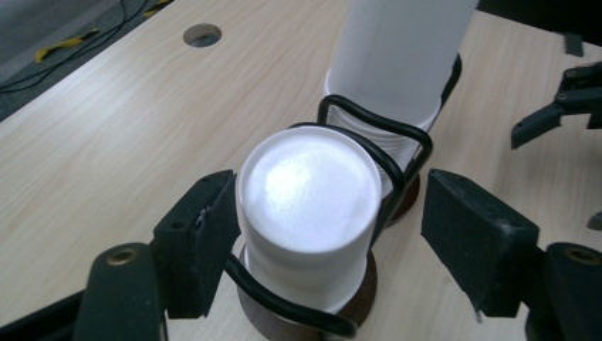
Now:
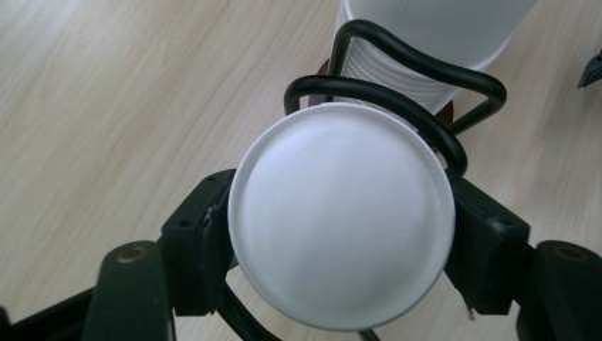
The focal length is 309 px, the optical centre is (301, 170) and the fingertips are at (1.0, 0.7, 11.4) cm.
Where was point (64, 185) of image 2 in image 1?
[89, 227]
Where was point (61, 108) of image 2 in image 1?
[100, 168]
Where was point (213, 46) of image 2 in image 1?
[230, 126]
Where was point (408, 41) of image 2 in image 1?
[367, 108]
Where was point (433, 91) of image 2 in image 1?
[390, 146]
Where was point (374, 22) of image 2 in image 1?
[343, 95]
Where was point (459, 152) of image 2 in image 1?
[399, 173]
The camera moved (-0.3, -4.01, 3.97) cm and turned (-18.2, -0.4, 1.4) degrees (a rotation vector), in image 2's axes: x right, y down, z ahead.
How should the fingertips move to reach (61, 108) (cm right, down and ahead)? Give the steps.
Match in image 1: (100, 168)
Lens distortion: small
Without the rotation = (100, 168) rotated by (18.2, 0.4, -1.4) degrees = (91, 72)
Parallax in y = 72 - 108 = -36 px
Pixels from centre = 72 - 170 = -98 px
Depth = (focal length * move down - pixels from centre * move ahead) / parallax = (309 * (-4.01) - (-98) * 3.97) / (-36) = (-1239.09 - (-389.06)) / (-36) = -850.03 / (-36) = 23.6 cm
Right of the camera ~ -18.5 cm
Down from the camera ~ -4.8 cm
Offset = (right, down, depth) - fingertips = (-18.5, -4.8, 23.6) - (1.0, 0.7, 11.4) = (-19.5, -5.5, 12.2) cm
Between the fingers? no
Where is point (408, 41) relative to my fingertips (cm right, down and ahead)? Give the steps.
Match in image 1: (367, 108)
Lens distortion: small
Without the rotation = (367, 108) rotated by (18.2, 0.4, -1.4) degrees = (375, -7)
Parallax in y = -7 - 41 = -48 px
Pixels from centre = -7 - 170 = -177 px
Depth = (focal length * move down - pixels from centre * move ahead) / parallax = (309 * (-4.01) - (-177) * 3.97) / (-48) = (-1239.09 - (-702.69)) / (-48) = -536.4 / (-48) = 11.2 cm
Right of the camera = (x - centre x) * depth / focal length = (408 - 301) * 11.2 / 309 = 3.9 cm
Down from the camera = (y - centre y) * depth / focal length = (41 - 170) * 11.2 / 309 = -4.7 cm
Offset = (right, down, depth) - fingertips = (3.9, -4.7, 11.2) - (1.0, 0.7, 11.4) = (2.9, -5.4, -0.2) cm
Between the fingers? no
